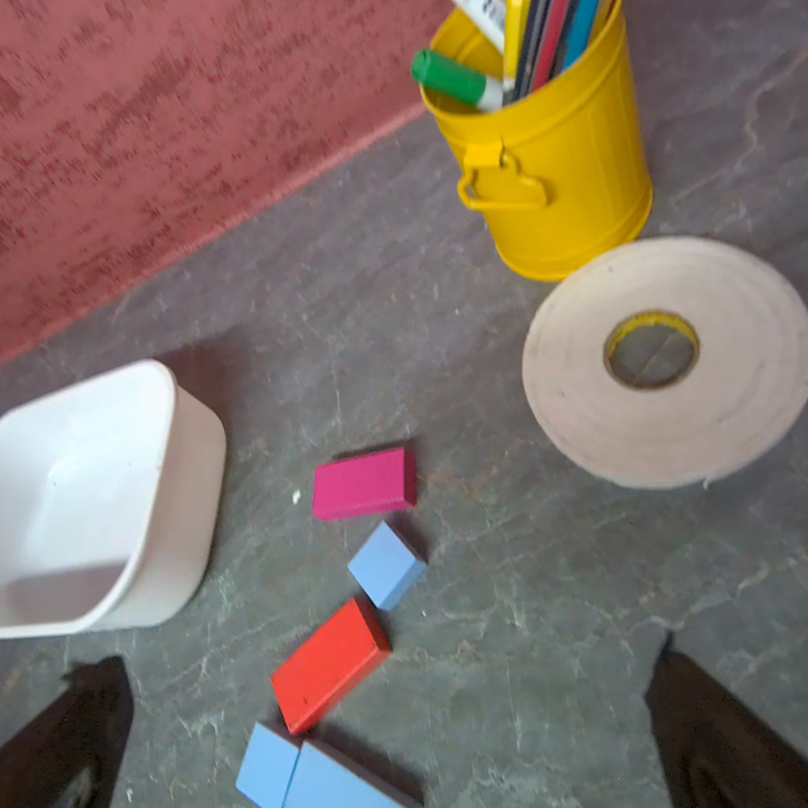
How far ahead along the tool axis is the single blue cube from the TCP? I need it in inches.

5.7

